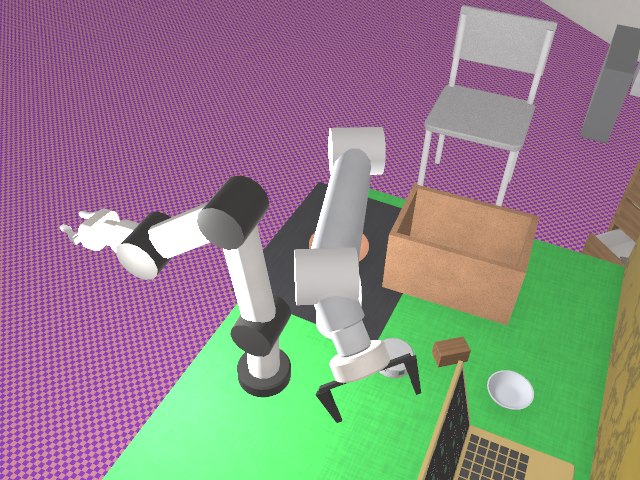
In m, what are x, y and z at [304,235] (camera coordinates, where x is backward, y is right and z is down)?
(-1.635, -0.040, -0.012)

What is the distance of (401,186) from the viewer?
3.222 metres

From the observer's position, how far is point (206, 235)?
40.19 inches

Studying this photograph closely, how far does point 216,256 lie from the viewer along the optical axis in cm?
281.8

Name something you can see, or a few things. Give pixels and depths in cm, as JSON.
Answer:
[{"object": "bowl", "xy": [510, 390], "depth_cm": 129.7}]

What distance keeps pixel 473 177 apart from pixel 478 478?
7.661ft

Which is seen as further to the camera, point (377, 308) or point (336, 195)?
point (377, 308)

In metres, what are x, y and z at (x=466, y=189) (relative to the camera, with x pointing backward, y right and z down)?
(-3.217, 0.750, -0.259)

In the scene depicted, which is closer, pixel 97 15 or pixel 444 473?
pixel 444 473

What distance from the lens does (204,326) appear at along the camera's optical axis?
2523mm

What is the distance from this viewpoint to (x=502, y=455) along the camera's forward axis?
118.1 centimetres

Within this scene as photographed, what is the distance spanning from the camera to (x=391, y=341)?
4.411 ft

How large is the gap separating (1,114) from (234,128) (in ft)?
4.454

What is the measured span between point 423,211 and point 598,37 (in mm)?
3761

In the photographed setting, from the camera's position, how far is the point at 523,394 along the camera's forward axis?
128.7 cm

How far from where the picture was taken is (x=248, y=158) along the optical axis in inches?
132.70

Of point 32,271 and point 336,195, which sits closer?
point 336,195

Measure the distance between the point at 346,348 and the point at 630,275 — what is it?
0.928 metres
